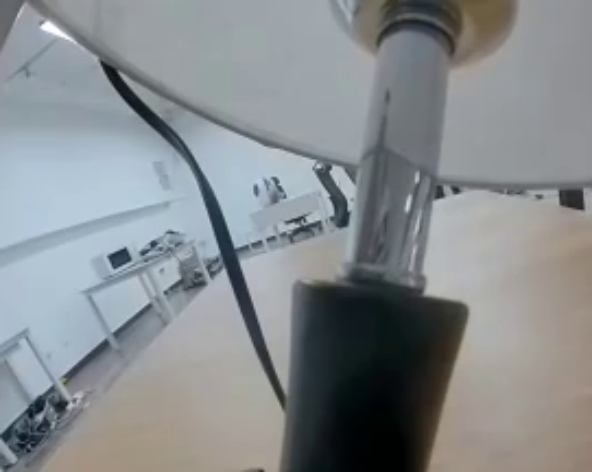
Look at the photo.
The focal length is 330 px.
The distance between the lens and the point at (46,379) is two hundred fifty-five centimetres.
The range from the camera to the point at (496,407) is seventeen centimetres.
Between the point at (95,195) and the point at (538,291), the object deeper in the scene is the point at (95,195).
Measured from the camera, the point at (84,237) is three hundred sixty-five centimetres away.
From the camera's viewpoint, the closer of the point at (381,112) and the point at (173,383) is the point at (381,112).
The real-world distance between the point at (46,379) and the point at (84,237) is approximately one hundred sixty-eight centimetres.
